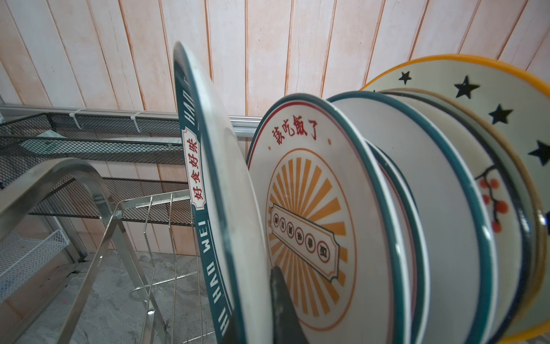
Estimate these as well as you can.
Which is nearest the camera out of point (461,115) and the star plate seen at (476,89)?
point (461,115)

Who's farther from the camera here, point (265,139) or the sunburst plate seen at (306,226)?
point (265,139)

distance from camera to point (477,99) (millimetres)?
138

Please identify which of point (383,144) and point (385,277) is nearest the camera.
point (385,277)

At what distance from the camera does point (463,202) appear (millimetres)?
86

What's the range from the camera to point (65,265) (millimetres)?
505

